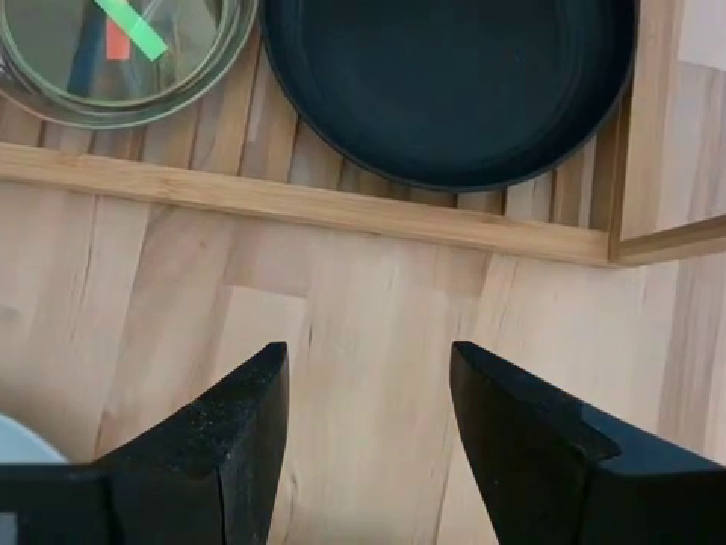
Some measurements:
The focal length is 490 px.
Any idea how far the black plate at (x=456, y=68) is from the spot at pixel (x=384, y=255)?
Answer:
About 0.109 metres.
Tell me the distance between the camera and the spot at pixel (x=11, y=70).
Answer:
About 0.238 metres.
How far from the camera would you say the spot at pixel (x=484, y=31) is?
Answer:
About 0.275 metres.
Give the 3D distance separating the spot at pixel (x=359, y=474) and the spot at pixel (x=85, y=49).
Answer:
About 0.267 metres.
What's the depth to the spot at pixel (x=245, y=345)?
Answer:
About 0.254 metres.
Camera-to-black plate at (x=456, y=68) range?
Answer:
About 0.271 metres.
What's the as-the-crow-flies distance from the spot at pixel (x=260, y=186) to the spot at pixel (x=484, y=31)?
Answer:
About 0.152 metres.
